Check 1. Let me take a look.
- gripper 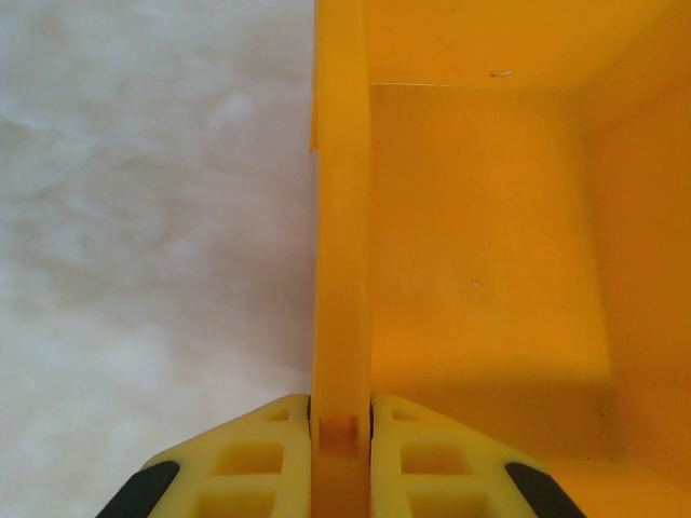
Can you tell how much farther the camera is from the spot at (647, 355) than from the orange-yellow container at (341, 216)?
~6.2 centimeters
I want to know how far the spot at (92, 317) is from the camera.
~14.6 centimeters
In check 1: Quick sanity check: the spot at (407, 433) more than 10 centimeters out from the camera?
no
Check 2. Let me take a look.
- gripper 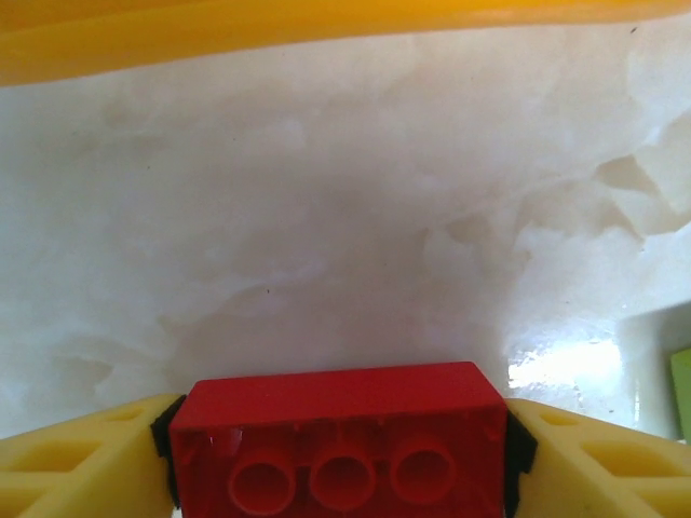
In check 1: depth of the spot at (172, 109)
~16.2 centimeters
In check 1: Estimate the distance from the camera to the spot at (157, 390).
~14.4 centimeters
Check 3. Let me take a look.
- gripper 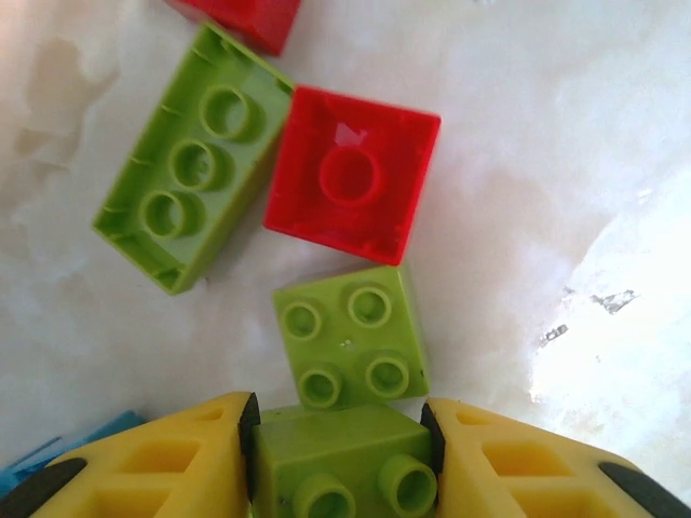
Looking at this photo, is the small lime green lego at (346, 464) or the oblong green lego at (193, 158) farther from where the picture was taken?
the oblong green lego
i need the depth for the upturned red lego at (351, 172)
~9.3 centimeters
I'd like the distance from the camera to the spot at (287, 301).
~10.2 centimeters
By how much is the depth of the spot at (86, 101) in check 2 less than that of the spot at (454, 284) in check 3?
2.2 centimeters
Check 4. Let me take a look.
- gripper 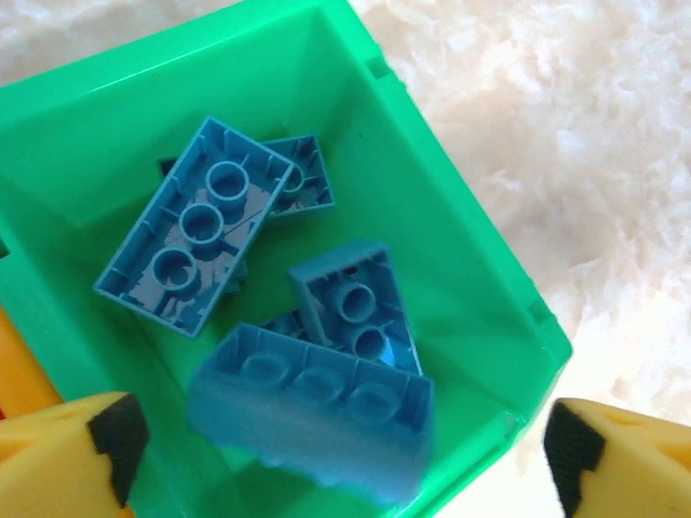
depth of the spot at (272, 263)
~18.7 centimeters
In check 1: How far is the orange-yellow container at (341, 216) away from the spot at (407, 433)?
~4.0 centimeters
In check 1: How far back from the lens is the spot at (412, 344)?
~14.9 centimeters
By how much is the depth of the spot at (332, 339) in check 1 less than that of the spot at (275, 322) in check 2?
2.5 centimeters
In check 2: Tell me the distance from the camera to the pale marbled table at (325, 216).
~9.5 centimeters
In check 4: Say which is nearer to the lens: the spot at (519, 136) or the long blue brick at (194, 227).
the long blue brick at (194, 227)
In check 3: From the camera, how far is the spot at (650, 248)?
~10.0 centimeters
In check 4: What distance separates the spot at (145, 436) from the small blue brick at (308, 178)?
~11.4 centimeters
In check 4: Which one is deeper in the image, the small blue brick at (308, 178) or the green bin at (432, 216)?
the small blue brick
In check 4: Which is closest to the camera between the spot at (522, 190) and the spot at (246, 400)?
the spot at (246, 400)
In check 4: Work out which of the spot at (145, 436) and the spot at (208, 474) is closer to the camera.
the spot at (145, 436)
